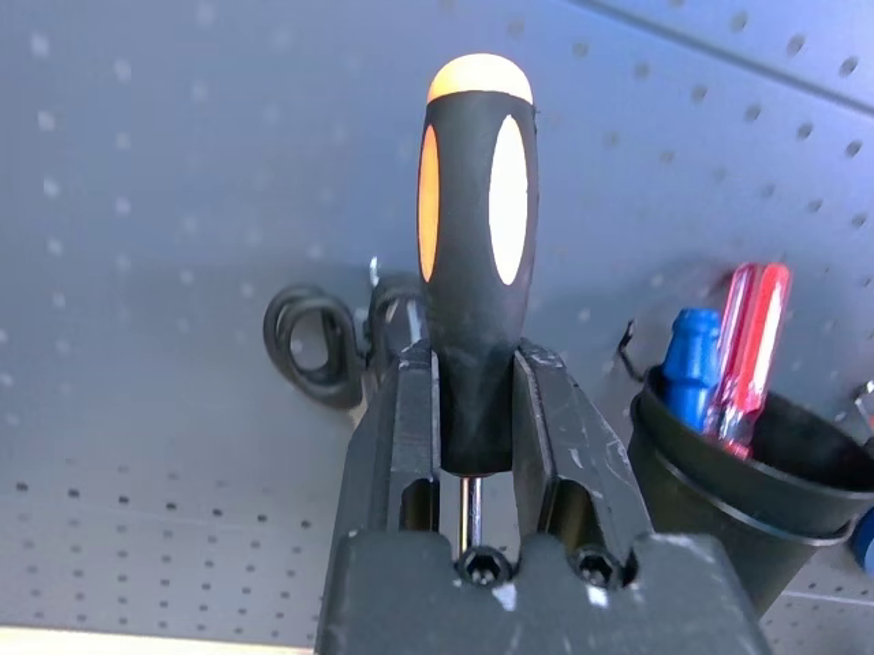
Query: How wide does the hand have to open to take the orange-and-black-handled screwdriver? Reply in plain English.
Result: Around 2.3 cm across.
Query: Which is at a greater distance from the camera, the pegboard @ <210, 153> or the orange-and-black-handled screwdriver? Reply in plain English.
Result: The pegboard sits farther back.
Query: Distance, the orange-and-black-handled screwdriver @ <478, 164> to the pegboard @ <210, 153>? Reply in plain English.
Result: Around 13.0 cm, point to point.
